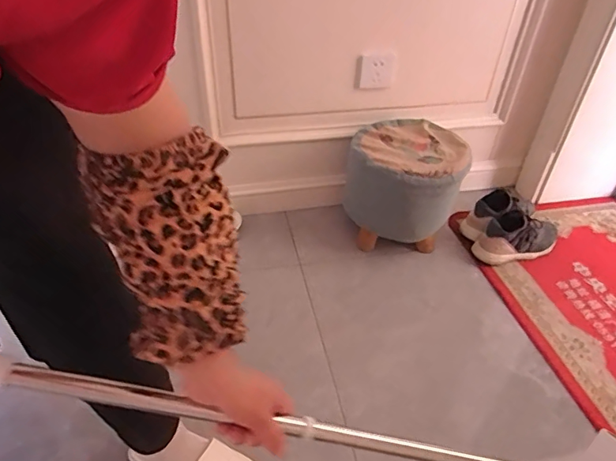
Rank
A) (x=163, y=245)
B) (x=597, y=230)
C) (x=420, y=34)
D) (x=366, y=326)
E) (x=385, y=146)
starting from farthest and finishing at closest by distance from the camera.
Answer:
(x=420, y=34), (x=597, y=230), (x=385, y=146), (x=366, y=326), (x=163, y=245)

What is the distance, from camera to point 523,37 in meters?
1.361

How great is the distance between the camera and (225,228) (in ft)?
1.310

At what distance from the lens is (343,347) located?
0.982 meters

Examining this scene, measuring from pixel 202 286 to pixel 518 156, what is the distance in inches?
51.94

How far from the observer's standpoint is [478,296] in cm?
107.5

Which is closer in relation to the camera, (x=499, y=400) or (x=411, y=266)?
(x=499, y=400)

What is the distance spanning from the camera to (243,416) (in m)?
0.401

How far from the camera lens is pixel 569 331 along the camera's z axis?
1025 mm

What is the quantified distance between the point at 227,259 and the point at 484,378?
73.4cm

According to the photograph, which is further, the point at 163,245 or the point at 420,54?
the point at 420,54

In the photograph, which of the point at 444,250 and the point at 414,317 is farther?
the point at 444,250

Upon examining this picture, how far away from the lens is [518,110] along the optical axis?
56.87 inches

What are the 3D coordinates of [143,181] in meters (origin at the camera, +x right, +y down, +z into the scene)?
(-0.126, -0.038, 0.347)

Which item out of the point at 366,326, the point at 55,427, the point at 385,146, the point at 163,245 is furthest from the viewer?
the point at 385,146

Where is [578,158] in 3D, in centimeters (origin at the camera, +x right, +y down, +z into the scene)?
(97.2, -26.0, 163.5)

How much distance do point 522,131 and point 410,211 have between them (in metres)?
0.629

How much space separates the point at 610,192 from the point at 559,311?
720 mm

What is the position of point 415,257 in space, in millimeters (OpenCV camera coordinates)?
(282, 71, 1190)

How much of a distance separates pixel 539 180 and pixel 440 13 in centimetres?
59.3

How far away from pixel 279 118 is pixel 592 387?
38.03 inches

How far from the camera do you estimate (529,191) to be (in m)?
1.410

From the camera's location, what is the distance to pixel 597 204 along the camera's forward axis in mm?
1404
